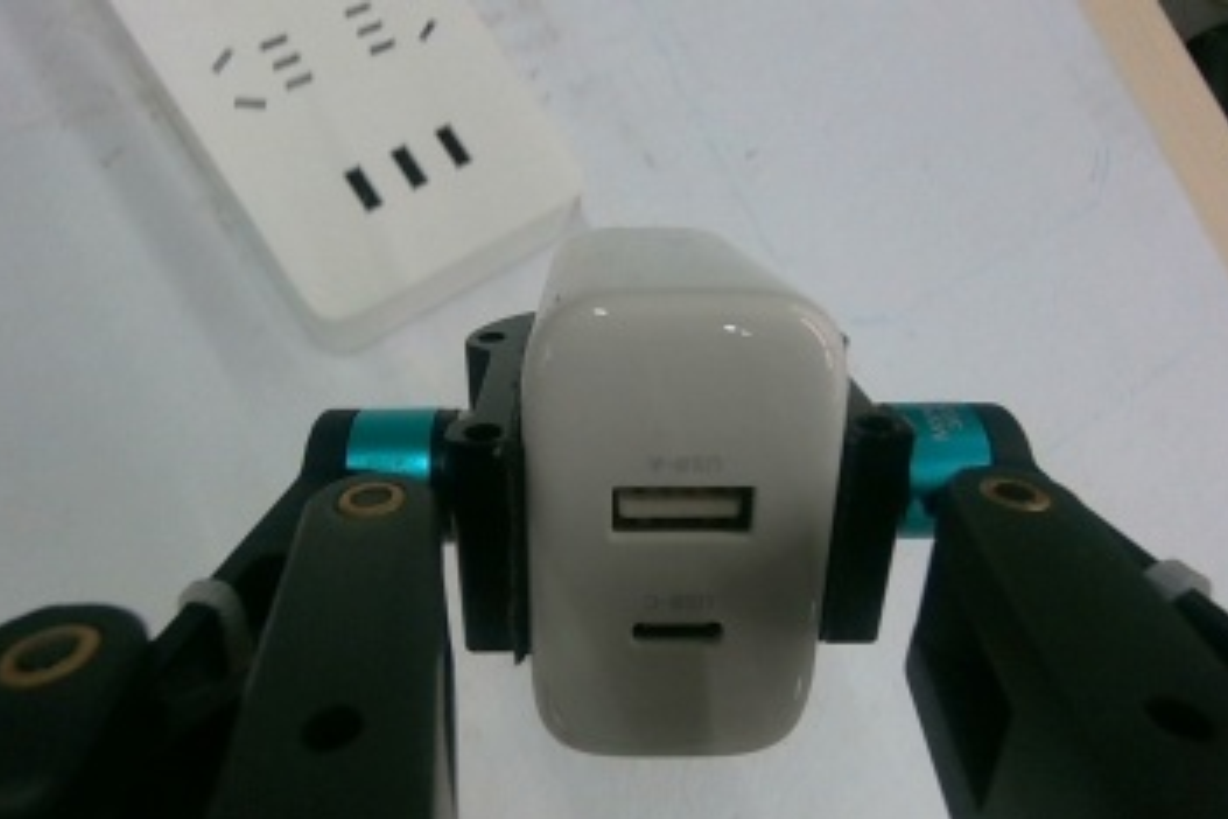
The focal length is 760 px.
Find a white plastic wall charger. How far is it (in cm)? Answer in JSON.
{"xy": [680, 526], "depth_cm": 8.5}
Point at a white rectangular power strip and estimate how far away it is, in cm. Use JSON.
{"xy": [355, 141], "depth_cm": 20.3}
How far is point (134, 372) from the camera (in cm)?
20.5
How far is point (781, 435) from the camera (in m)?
0.081
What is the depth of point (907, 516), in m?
0.090
